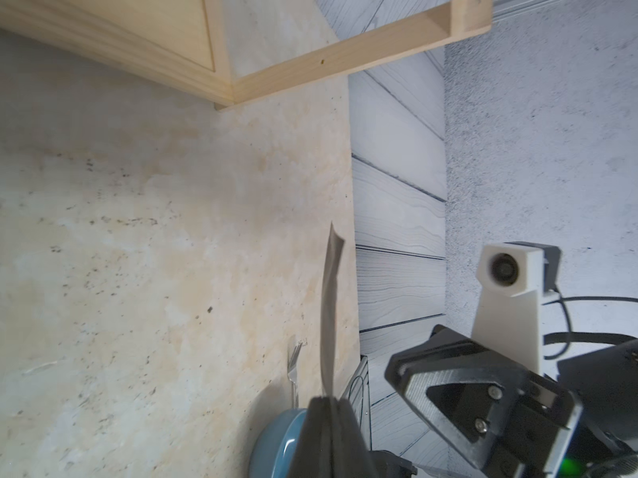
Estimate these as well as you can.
Find the depth of the point at (114, 269).
Approximately 17.9 cm.
Does the point at (383, 85) or the point at (86, 39) sit farther from the camera?
The point at (383, 85) is more distant.
In terms of distance to the camera, which is greater: the point at (437, 279) or the point at (608, 365)?
That's the point at (437, 279).
depth of the point at (410, 221)
64.2 cm.
What's the straight distance from the point at (608, 365) over to the point at (410, 221)?
roughly 48.0 cm
Give the 3D distance separating the point at (266, 308) and the point at (437, 279).
Close to 46.6 cm.
what is distance between the point at (383, 85) and the point at (114, 269)
They're about 63.6 cm apart.
